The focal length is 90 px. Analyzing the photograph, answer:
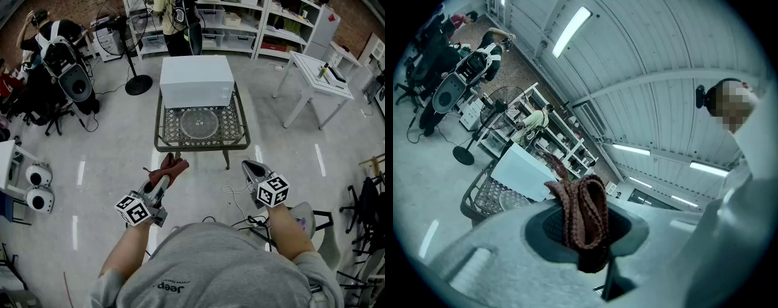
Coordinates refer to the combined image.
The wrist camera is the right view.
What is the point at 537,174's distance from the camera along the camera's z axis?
62.7cm

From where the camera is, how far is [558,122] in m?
2.498

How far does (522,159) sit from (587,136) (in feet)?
10.887

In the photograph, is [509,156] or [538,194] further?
[538,194]

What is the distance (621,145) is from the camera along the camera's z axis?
2.736 meters

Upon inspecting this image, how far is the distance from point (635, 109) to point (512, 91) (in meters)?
3.270

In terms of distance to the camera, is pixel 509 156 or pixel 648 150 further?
pixel 648 150

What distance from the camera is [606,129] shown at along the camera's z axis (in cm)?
320.7

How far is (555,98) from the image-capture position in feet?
8.663

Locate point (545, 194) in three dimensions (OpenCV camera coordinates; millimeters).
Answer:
(-332, 358, 690)

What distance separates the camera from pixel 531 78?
2.035 m

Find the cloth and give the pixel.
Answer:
[582, 212]

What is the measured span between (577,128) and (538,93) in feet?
6.031

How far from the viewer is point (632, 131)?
2.468 metres

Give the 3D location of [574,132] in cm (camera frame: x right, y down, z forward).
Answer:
(-34.7, -58.9, 277.1)

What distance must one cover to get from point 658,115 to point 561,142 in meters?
2.426

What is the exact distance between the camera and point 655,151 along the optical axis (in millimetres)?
2245

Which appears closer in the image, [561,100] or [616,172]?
[561,100]
